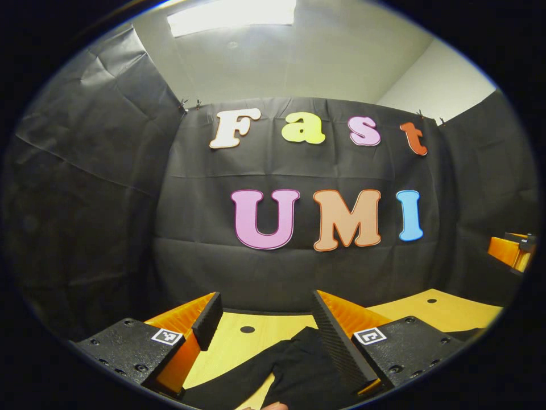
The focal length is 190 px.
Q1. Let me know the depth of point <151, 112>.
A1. 60.8 centimeters

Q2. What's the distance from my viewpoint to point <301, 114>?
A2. 89.7 centimeters

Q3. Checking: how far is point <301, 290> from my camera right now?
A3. 68.6 centimeters

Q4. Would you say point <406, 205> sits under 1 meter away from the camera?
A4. yes

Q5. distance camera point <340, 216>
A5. 74.1 centimeters

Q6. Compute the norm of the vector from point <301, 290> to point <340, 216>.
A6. 40.0 centimeters

